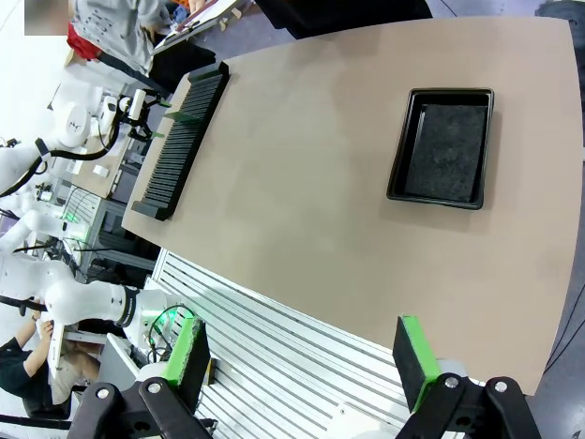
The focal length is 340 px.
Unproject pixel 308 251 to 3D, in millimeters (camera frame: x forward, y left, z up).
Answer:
(560, -27, -54)

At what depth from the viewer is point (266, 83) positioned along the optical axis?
789 mm

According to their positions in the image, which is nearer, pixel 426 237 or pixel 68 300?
pixel 426 237

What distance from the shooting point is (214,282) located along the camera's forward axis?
35.36 inches

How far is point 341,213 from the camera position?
21.38 inches

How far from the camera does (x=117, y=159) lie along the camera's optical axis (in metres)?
1.803

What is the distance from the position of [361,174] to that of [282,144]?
0.208 meters

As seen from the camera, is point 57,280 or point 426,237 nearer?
point 426,237

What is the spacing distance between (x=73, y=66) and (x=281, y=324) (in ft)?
15.256

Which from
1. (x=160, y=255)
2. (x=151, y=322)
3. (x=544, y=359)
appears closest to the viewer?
(x=544, y=359)

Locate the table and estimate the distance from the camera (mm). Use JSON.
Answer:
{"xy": [299, 212], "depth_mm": 596}

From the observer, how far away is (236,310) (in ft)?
2.687

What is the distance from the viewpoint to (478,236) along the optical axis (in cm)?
39.7

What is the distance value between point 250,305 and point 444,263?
1.672 ft

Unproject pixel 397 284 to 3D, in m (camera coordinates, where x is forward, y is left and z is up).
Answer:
(0.449, -0.147, -0.090)

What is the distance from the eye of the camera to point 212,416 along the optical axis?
2.508ft

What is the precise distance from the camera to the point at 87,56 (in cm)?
253.7

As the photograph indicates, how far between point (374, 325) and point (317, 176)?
0.917ft
